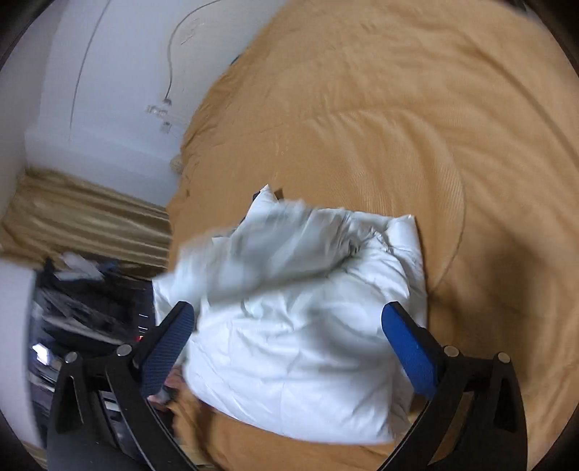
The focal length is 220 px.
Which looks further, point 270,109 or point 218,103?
point 218,103

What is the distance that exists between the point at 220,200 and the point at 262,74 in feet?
1.92

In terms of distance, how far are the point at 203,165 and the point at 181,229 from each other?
31.3cm

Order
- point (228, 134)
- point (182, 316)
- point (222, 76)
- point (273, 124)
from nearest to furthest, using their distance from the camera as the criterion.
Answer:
point (182, 316) → point (273, 124) → point (228, 134) → point (222, 76)

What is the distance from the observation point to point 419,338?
0.238ft

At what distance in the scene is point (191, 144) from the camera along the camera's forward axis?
128.5cm

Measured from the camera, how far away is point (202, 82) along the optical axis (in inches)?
51.30

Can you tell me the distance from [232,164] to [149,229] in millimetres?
1562

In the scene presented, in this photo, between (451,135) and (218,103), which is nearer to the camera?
(451,135)

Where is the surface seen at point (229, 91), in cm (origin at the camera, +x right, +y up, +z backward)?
(-32.8, 87.2, -107.0)

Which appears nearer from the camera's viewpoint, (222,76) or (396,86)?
(396,86)

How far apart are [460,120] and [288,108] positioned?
421mm

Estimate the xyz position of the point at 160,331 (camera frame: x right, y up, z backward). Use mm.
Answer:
(-52, -38, -78)

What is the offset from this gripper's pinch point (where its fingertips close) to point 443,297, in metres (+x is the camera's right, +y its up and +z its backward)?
(0.147, -0.017, -0.037)

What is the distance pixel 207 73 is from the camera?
1.24 meters

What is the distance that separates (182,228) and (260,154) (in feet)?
1.80

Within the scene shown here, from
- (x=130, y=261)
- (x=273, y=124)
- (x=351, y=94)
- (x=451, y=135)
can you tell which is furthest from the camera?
(x=130, y=261)

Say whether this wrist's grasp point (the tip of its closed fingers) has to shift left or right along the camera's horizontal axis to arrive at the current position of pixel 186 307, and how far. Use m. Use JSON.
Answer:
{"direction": "left", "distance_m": 0.050}

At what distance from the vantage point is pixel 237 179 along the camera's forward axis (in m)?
0.59

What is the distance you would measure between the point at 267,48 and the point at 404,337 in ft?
4.27

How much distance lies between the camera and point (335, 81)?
1.240ft

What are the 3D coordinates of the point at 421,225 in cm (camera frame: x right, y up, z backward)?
(14.4, 1.6, -20.5)

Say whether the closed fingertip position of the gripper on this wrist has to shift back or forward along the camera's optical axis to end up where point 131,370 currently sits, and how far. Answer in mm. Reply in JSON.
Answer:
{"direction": "back", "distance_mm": 75}

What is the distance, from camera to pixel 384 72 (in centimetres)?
27.2

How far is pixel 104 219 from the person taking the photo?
148.3cm

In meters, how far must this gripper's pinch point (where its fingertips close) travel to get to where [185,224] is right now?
0.86

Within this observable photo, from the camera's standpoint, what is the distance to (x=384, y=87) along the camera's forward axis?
26.9 centimetres
